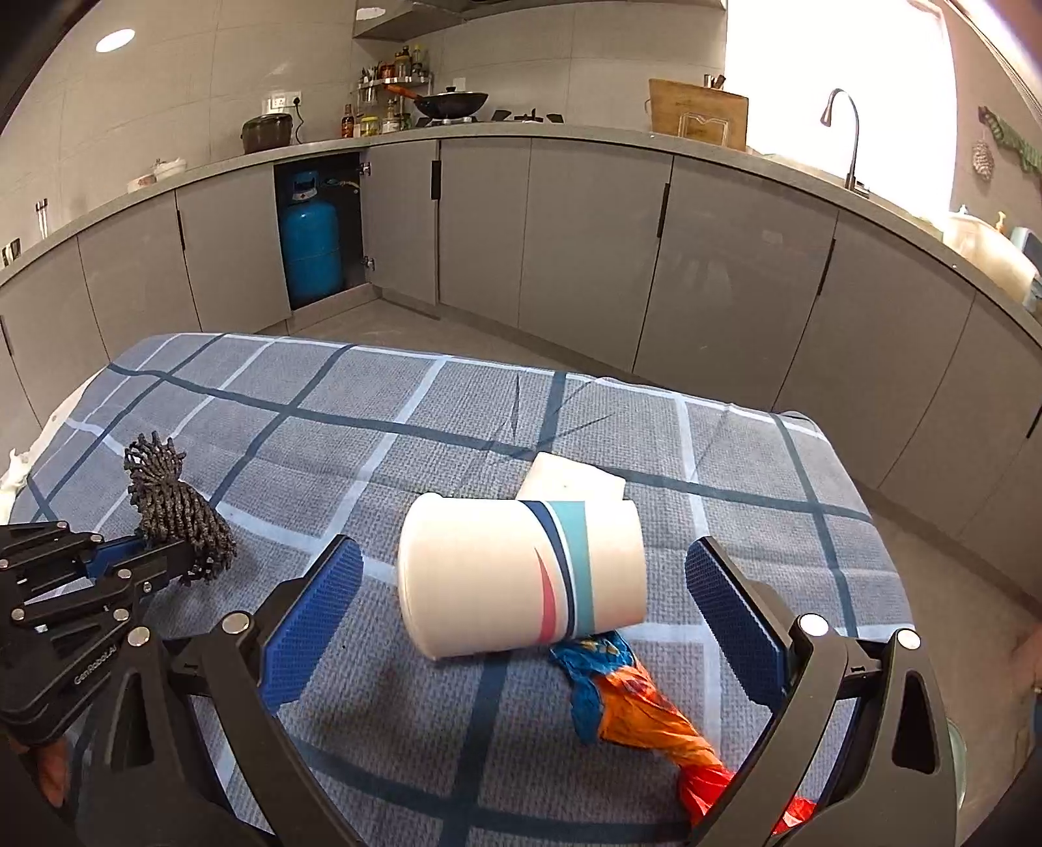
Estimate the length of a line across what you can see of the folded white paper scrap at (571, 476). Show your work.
Real span ≈ 5.3 cm
Edges: (525, 475), (620, 478)
Span in pixels = √((620 - 525)² + (478 - 475)²) = 95 px
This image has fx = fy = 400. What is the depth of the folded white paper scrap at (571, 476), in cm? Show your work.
Depth = focal length · real span / span in pixels = 400 · 5.3 / 95 = 22.3 cm
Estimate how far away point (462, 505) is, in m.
0.144
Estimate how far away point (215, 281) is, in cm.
107.4
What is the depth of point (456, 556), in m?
0.131
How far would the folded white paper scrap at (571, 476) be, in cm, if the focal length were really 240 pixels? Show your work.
Depth = focal length · real span / span in pixels = 240 · 5.3 / 95 = 13.4 cm
